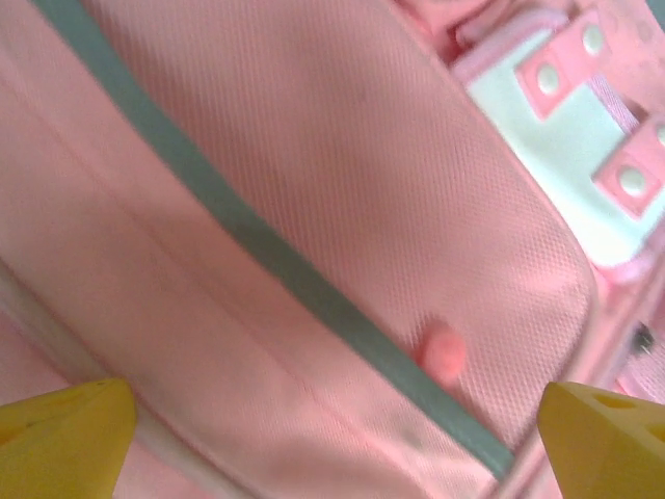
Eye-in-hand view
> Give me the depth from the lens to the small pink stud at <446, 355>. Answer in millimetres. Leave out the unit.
133
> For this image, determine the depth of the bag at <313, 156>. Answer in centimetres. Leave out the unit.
12.8
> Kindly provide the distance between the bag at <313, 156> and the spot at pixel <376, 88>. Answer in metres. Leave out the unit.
0.035
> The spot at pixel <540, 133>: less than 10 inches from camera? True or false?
True.
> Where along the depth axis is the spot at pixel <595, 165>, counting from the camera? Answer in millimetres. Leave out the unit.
175
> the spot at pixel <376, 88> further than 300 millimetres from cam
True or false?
False.
